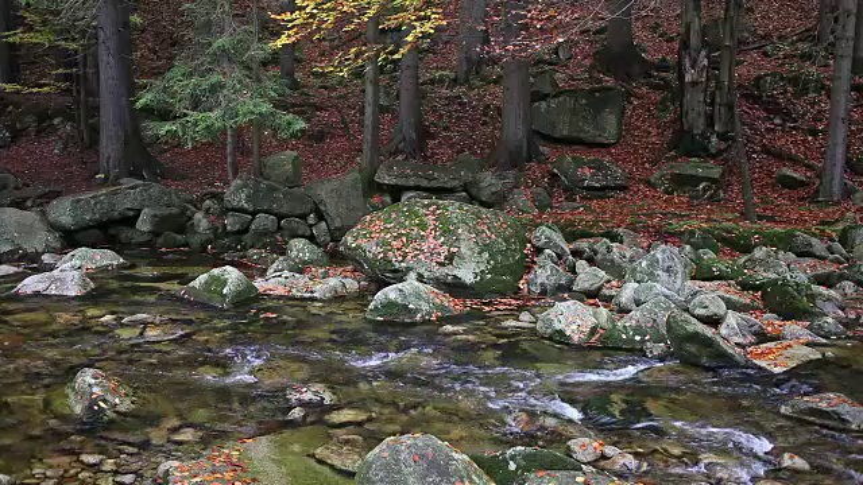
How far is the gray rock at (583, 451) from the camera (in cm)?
575.4
